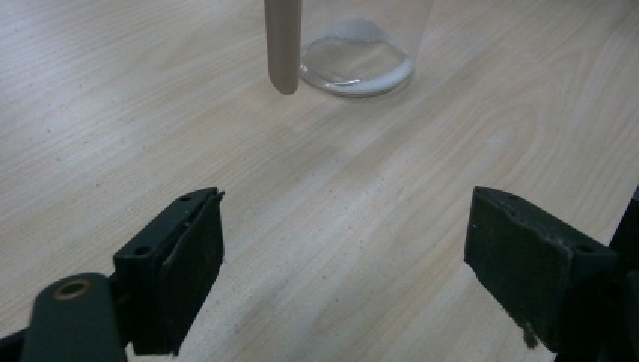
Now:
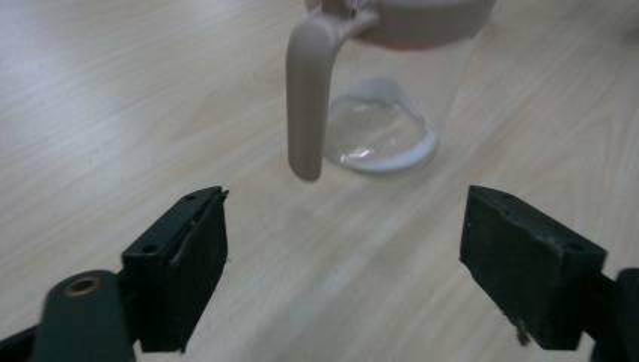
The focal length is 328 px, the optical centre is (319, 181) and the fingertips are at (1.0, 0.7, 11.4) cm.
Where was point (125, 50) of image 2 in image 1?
out of view
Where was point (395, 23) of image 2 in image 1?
out of view
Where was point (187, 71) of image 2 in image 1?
[174, 10]
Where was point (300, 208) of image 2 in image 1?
[282, 124]
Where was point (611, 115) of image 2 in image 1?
[579, 51]
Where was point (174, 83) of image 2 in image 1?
[161, 20]
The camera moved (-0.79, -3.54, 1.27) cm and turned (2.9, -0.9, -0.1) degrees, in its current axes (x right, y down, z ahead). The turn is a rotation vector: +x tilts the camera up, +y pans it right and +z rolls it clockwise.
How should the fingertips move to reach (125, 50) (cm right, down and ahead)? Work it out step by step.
In image 1: out of view, so can't triangulate
Depth ~ 25.8 cm
Right of the camera ~ -15.4 cm
Down from the camera ~ -10.4 cm
Offset = (right, down, depth) - fingertips = (-15.4, -10.4, 25.8) - (1.0, 0.7, 11.4) = (-16.4, -11.1, 14.4) cm
Between the fingers? no
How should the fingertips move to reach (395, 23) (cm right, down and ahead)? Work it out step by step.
In image 1: out of view, so can't triangulate
Depth ~ 12.0 cm
Right of the camera = (x - centre x) * depth / focal length = (395 - 319) * 12.0 / 328 = 2.8 cm
Down from the camera = (y - centre y) * depth / focal length = (23 - 181) * 12.0 / 328 = -5.8 cm
Offset = (right, down, depth) - fingertips = (2.8, -5.8, 12.0) - (1.0, 0.7, 11.4) = (1.8, -6.5, 0.6) cm
Between the fingers? no
